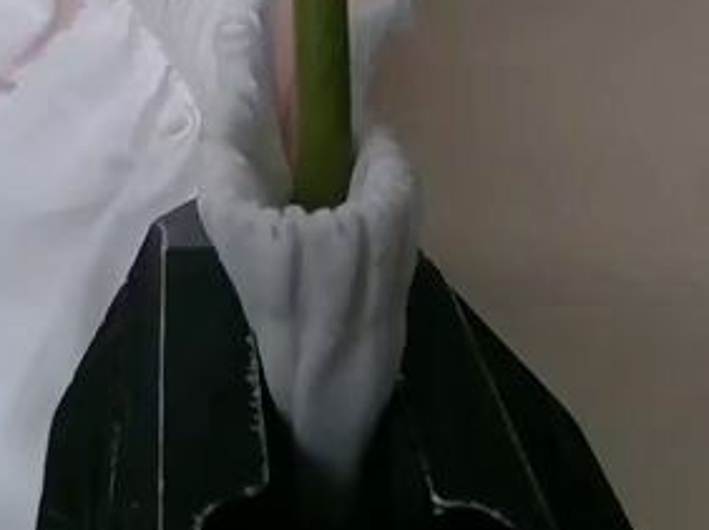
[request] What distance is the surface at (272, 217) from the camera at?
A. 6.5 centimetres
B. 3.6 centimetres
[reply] A.
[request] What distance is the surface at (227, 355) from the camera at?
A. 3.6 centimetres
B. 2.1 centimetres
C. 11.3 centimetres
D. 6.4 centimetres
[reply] D.
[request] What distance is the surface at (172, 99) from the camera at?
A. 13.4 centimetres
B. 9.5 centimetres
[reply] B.
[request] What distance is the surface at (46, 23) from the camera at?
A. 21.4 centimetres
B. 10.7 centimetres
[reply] B.
